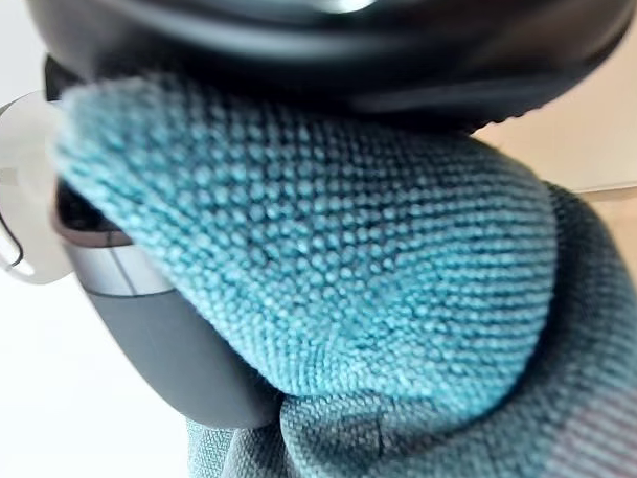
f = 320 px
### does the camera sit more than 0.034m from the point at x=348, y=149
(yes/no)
Yes

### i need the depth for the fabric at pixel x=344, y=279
0.053m

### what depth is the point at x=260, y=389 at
0.065m

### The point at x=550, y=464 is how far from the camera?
0.061m

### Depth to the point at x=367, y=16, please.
0.042m

